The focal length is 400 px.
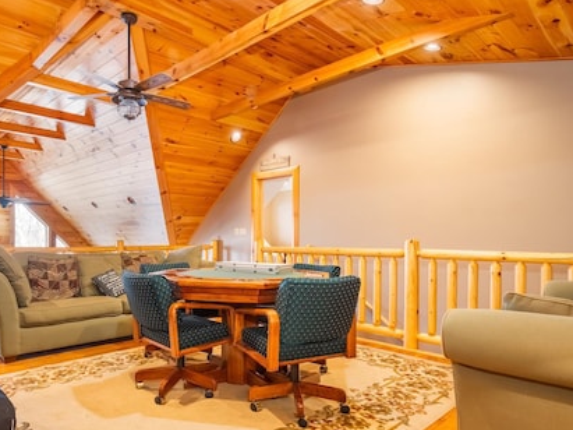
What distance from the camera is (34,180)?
7.81 metres

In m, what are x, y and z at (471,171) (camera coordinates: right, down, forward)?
(1.92, -0.45, 4.52)

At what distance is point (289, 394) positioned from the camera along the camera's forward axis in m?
2.52

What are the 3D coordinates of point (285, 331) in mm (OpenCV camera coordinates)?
(-19, 636, 2175)

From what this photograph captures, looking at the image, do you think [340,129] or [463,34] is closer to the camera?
[463,34]

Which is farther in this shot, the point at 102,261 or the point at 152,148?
the point at 152,148

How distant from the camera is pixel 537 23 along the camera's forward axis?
11.1 feet

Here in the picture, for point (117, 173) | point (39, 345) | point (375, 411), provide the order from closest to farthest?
point (375, 411) < point (39, 345) < point (117, 173)

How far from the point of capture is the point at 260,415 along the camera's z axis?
2.28 m

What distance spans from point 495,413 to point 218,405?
1535 millimetres

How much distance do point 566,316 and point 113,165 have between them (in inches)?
231

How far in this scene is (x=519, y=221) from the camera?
4253 millimetres

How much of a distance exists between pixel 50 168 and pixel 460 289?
698 cm

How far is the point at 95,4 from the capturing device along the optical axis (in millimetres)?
2886

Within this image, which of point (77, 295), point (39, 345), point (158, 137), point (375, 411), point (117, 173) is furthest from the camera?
point (117, 173)

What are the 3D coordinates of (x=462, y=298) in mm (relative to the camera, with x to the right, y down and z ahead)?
(1784, 869, 4383)

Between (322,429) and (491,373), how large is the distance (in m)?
1.05

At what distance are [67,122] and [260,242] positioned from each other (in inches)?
128

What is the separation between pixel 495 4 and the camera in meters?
3.13

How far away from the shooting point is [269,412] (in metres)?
2.33

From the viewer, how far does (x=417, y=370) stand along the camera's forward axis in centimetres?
324

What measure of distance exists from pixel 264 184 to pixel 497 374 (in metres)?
5.08

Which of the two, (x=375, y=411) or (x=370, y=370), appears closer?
(x=375, y=411)
